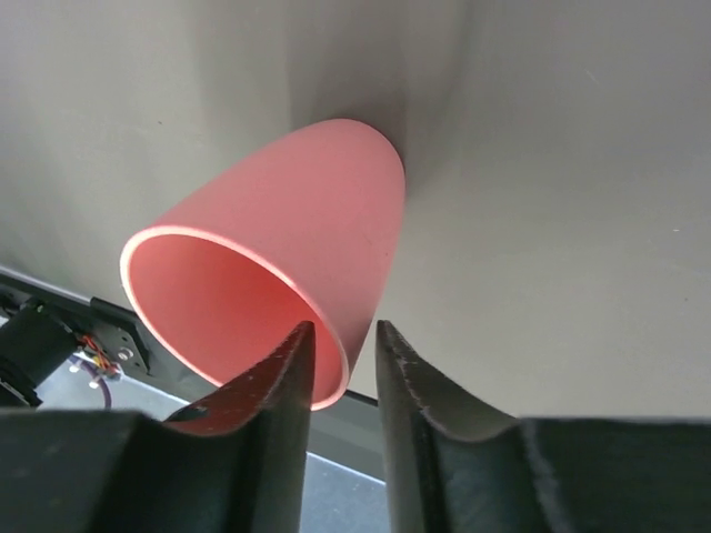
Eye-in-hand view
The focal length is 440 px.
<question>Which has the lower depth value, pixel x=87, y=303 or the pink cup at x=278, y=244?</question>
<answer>the pink cup at x=278, y=244</answer>
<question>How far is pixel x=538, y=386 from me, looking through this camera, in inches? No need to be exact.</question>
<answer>around 10 inches</answer>
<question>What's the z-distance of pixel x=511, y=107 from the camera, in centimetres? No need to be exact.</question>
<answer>around 16 centimetres</answer>
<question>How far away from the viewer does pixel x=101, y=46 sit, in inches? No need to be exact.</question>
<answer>around 8 inches</answer>
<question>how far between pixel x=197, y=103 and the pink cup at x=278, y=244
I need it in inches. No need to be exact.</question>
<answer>around 5 inches</answer>
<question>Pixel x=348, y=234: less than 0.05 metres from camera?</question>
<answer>no</answer>
